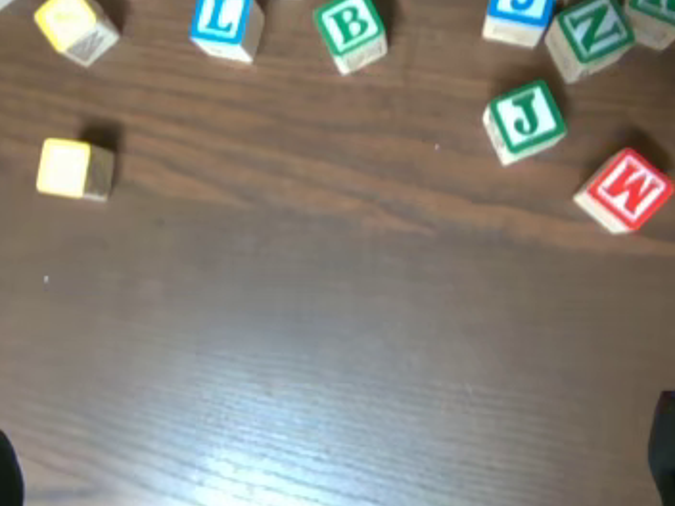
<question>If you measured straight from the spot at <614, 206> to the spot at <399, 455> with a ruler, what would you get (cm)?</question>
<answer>17.2 cm</answer>
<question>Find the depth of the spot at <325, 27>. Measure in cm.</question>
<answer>32.6 cm</answer>
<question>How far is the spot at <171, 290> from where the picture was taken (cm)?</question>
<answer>36.8 cm</answer>
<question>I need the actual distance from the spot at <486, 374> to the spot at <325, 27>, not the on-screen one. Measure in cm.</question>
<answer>20.5 cm</answer>
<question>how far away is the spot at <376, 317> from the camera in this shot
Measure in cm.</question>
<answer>35.0 cm</answer>
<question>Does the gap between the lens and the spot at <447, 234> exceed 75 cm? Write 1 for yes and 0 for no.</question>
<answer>0</answer>
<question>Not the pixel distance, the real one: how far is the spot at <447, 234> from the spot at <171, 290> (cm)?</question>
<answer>16.4 cm</answer>
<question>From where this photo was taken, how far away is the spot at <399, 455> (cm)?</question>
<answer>34.7 cm</answer>
